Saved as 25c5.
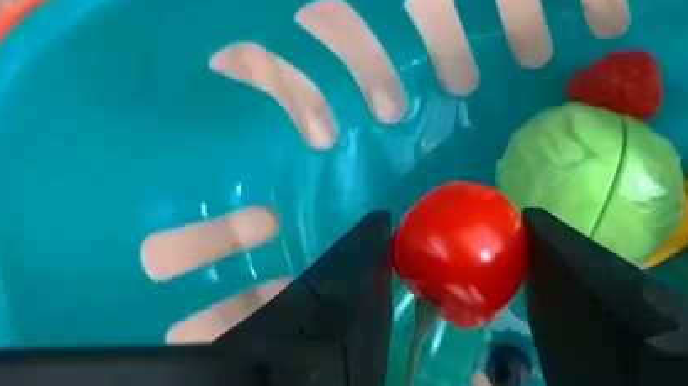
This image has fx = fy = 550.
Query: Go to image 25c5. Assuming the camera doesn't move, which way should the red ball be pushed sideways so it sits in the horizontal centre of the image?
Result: left
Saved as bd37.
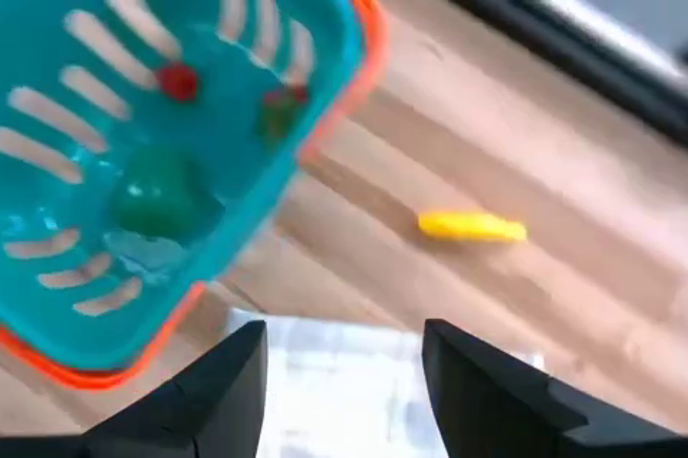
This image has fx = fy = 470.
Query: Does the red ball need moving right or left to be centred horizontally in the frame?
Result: right
